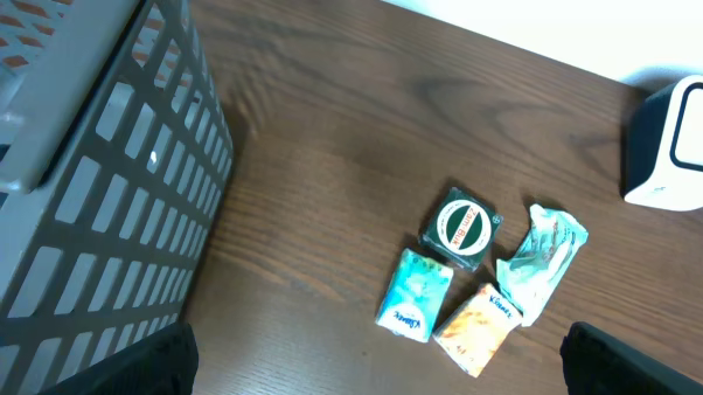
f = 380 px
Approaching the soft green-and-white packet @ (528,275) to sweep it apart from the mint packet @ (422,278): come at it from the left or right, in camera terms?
Left
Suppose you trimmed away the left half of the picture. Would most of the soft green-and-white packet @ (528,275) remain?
Yes
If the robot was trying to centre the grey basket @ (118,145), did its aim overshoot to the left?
No
